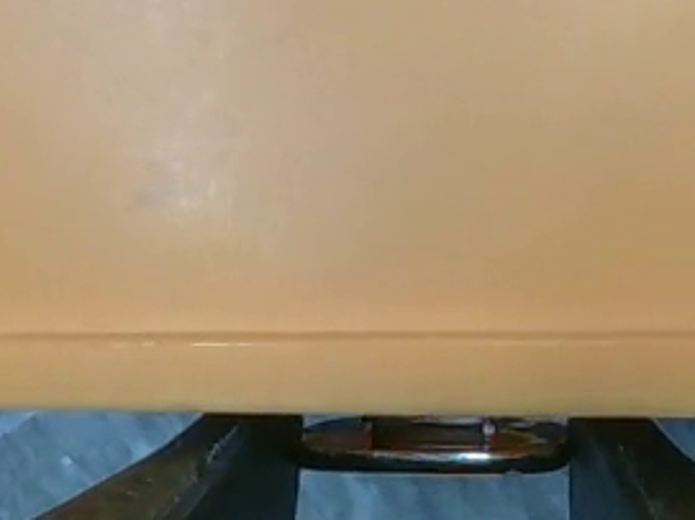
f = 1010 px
line length the small metal latch seen at (434, 444) to point (660, 24)	2.3 in
the small metal latch seen at (434, 444) range from camera	5.1 in
point (355, 236) observed depth	4.4 in
camera-to-point (652, 380) distance	4.0 in
distant one of point (675, 436), point (668, 260)	point (675, 436)
point (632, 493) z distance from camera	3.7 in
point (660, 24) z-depth	4.0 in
